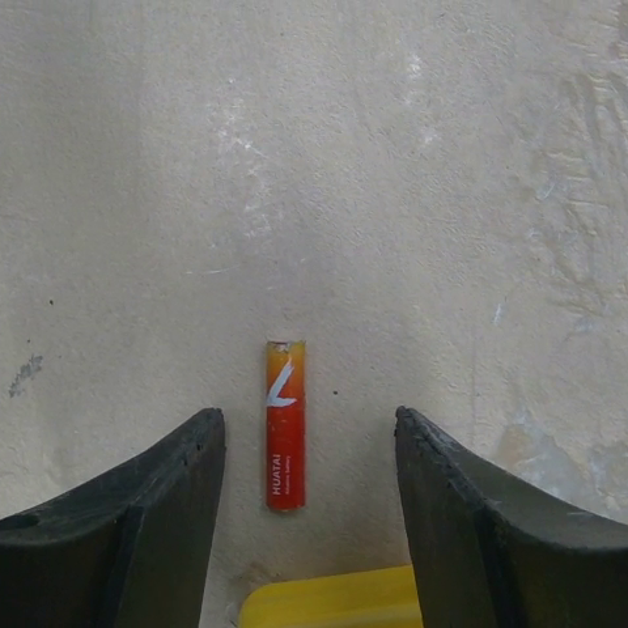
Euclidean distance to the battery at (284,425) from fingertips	0.7 cm.
